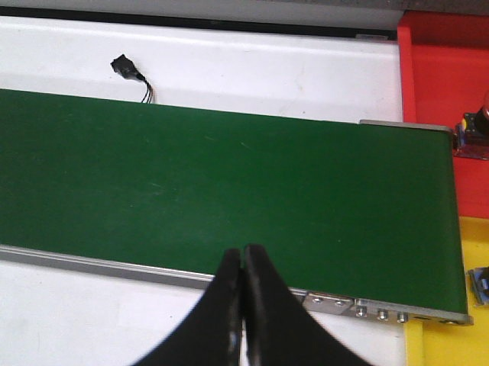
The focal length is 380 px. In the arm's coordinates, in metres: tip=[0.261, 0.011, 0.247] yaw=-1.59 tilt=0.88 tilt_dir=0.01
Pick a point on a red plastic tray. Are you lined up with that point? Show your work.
Red plastic tray: at (444, 46)
Spot straight below the gripper: (259, 341)
Offset right in the picture: about 0.229 m
Offset up in the picture: about 0.325 m
Picture right, in the arm's axes = (cos(yaw), sin(yaw)) = (cos(-1.59), sin(-1.59)) = (-0.019, -1.000)
Picture up, in the arm's axes = (-sin(yaw), cos(yaw)) = (1.000, -0.019)
Move = offset right * picture right + offset up * picture up = 0.229 * (-0.019, -1.000) + 0.325 * (1.000, -0.019) = (0.321, -0.235) m
Goal = tip + move = (0.261, 0.011) + (0.321, -0.235) = (0.582, -0.224) m
Distance to move = sqrt(0.321^2 + (-0.235)^2) = 0.398 m
Lined up (within 0.02 m)? 0.398 >= 0.02, so no
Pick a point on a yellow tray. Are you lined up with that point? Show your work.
Yellow tray: at (433, 343)
Spot straight below the gripper: (259, 341)
Offset right in the picture: about 0.143 m
Offset up in the picture: about 0.004 m
Picture right, in the arm's axes = (cos(yaw), sin(yaw)) = (cos(-1.59), sin(-1.59)) = (-0.019, -1.000)
Picture up, in the arm's axes = (-sin(yaw), cos(yaw)) = (1.000, -0.019)
Move = offset right * picture right + offset up * picture up = 0.143 * (-0.019, -1.000) + 0.004 * (1.000, -0.019) = (0.001, -0.143) m
Goal = tip + move = (0.261, 0.011) + (0.001, -0.143) = (0.262, -0.132) m
Distance to move = sqrt(0.001^2 + (-0.143)^2) = 0.143 m
Lined up (within 0.02 m)? 0.143 >= 0.02, so no
